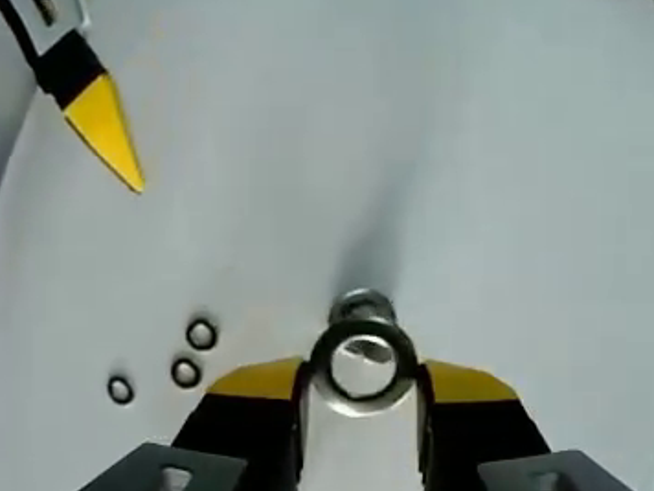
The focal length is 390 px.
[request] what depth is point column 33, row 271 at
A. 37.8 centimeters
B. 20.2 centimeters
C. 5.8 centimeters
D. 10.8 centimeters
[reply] B.
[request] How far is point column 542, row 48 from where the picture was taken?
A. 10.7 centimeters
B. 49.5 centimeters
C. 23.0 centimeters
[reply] C.
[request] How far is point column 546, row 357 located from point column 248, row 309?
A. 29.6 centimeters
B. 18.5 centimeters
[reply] B.
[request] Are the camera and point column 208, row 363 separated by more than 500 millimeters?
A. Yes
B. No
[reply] B.
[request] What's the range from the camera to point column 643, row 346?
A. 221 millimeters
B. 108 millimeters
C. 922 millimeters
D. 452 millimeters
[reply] A.
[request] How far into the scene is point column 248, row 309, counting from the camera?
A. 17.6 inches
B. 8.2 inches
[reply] B.
